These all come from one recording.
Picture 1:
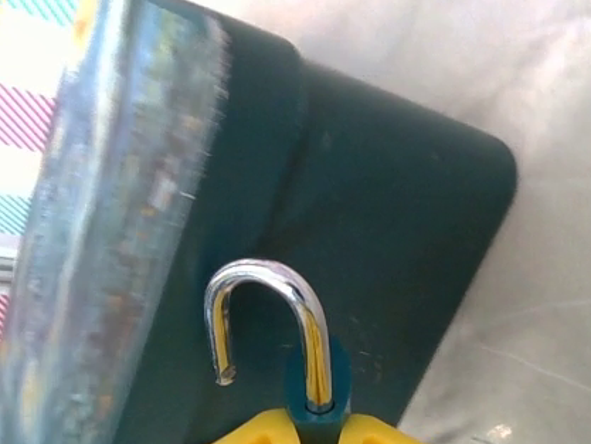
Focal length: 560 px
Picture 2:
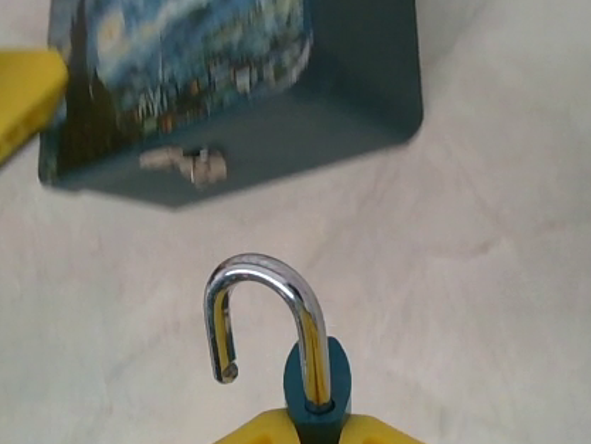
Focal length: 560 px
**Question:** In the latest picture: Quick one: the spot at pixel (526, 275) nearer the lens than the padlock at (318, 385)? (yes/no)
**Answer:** No.

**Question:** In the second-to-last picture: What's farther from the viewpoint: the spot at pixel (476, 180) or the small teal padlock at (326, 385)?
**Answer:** That's the spot at pixel (476, 180).

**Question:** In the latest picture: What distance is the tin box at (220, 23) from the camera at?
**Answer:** Looks like 19.7 centimetres.

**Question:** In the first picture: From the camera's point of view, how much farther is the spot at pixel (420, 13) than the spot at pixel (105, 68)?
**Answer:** Around 2.5 centimetres deeper.

